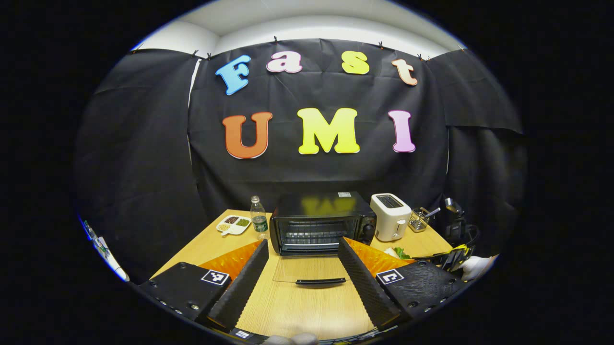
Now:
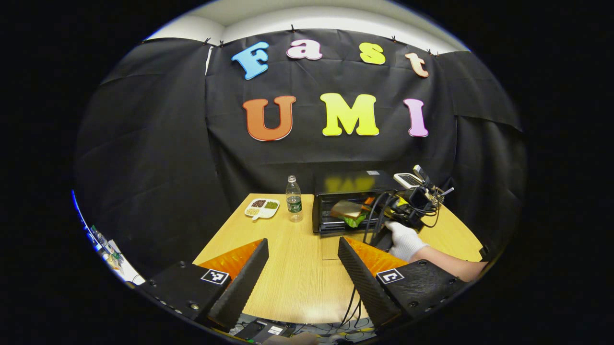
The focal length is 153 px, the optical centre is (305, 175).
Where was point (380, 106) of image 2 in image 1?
[362, 120]
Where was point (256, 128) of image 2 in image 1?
[234, 145]
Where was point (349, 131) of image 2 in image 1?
[327, 149]
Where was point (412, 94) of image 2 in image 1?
[398, 105]
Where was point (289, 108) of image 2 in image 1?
[266, 125]
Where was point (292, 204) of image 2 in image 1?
[257, 224]
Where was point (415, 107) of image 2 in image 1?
[401, 120]
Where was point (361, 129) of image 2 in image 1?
[340, 146]
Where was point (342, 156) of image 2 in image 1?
[319, 175]
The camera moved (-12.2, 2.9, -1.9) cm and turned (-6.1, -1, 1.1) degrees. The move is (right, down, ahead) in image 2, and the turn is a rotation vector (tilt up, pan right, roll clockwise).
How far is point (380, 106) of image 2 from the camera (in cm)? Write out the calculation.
Match in image 1: (362, 120)
Lens distortion: too large to triangulate
Estimated depth ≈ 75.7 cm
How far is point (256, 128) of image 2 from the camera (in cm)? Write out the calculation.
Match in image 1: (234, 145)
Lens distortion: too large to triangulate
Estimated depth ≈ 79.2 cm
